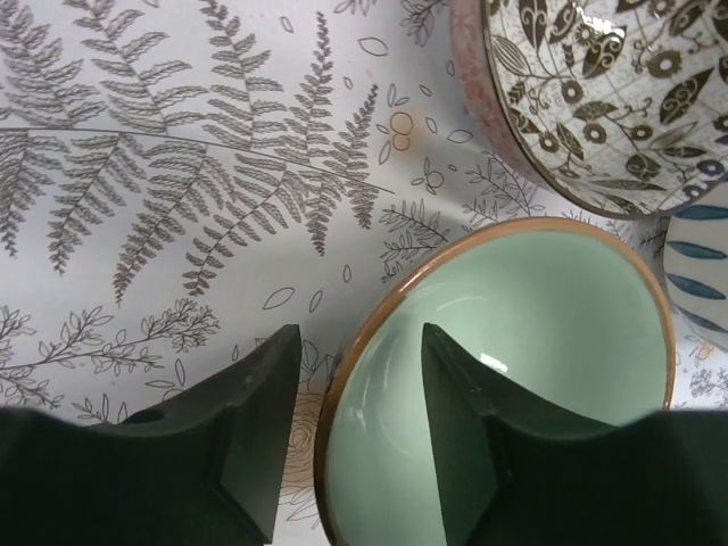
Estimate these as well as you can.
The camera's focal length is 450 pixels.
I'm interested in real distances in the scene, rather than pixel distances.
Measured point to point, the spot at pixel (524, 182) and the spot at pixel (278, 287) are 0.108 metres apart.
Between the spot at pixel (524, 182) and the spot at pixel (440, 438), the lens is nearest to the spot at pixel (440, 438).
The spot at pixel (278, 287) sits 0.156 metres from the camera.
The distance from the spot at pixel (622, 110) to the spot at pixel (440, 438) is 0.141 metres.
In this image, the depth of the spot at pixel (358, 418) is roughly 0.141 metres.
